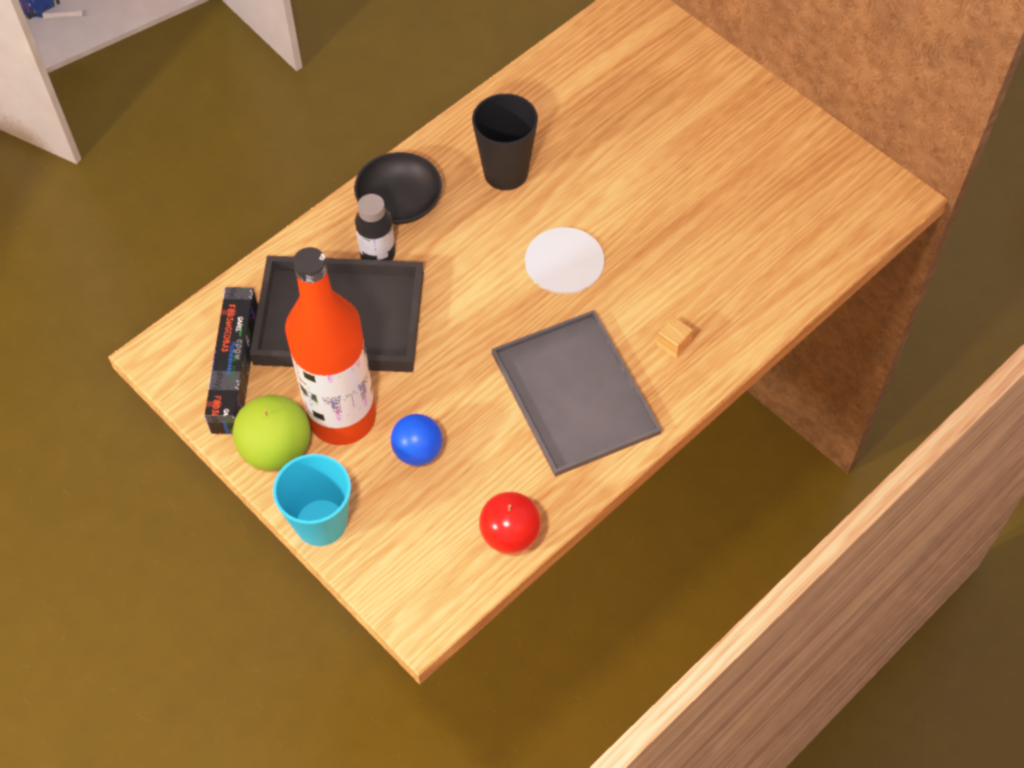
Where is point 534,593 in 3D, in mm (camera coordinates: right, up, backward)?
(35, -324, -2360)

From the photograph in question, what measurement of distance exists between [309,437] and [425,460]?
0.13m

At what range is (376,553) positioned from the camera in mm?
1617

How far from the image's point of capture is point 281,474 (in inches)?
62.00

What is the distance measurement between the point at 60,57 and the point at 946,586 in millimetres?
1887

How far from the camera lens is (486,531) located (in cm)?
158.1

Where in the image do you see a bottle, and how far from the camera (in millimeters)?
(329,355), 1523 millimeters

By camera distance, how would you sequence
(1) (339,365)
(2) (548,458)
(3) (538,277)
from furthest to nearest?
1. (3) (538,277)
2. (2) (548,458)
3. (1) (339,365)

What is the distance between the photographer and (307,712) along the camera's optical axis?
7.437 feet

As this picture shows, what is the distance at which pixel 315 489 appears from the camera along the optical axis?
1.63 meters

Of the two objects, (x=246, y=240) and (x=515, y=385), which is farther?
(x=246, y=240)

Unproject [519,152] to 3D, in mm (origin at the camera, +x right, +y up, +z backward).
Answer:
(9, 272, -1790)

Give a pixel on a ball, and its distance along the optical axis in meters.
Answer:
[416,439], 1.626 meters

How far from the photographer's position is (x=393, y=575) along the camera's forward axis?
5.264ft

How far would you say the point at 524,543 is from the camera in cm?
158.0

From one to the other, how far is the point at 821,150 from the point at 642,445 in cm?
47.7

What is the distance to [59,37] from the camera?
293.8 cm

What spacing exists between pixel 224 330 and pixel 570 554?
0.86 m

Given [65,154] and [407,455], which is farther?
[65,154]
